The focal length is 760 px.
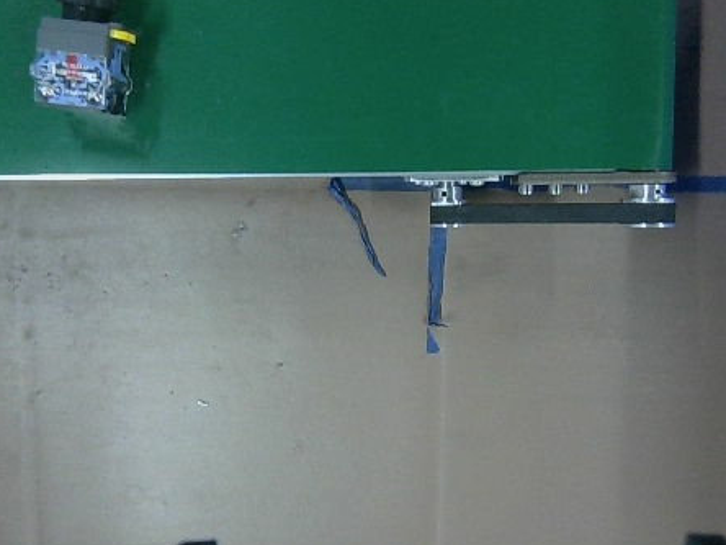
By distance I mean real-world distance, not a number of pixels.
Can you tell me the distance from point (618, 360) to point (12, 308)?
366mm

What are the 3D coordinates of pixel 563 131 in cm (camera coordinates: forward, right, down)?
(37.0, 9.9, -7.0)

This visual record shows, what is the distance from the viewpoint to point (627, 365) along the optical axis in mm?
450

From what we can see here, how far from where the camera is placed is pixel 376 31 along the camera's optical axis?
0.370 meters

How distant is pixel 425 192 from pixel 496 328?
92mm

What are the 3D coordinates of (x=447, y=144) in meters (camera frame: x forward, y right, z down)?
(0.372, 0.042, -0.063)

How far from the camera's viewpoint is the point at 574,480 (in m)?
0.459

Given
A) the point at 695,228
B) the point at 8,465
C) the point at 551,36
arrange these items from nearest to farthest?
1. the point at 551,36
2. the point at 695,228
3. the point at 8,465

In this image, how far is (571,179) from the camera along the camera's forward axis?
36.8 centimetres

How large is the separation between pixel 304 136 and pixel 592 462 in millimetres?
263

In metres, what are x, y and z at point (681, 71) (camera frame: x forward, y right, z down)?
(0.429, 0.184, -0.116)

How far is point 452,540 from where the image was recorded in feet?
1.530

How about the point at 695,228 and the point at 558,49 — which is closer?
the point at 558,49

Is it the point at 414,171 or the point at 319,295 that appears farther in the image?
the point at 319,295

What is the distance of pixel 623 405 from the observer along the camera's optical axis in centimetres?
45.3

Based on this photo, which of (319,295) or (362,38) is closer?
(362,38)

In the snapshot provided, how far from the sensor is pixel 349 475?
46.5 centimetres

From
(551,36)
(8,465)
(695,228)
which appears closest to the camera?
(551,36)

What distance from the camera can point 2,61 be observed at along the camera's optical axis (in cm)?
37.9

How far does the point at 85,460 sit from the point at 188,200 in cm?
17.3

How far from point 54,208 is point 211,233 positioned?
93 mm

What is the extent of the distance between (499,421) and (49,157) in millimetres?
290

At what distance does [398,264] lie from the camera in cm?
44.9
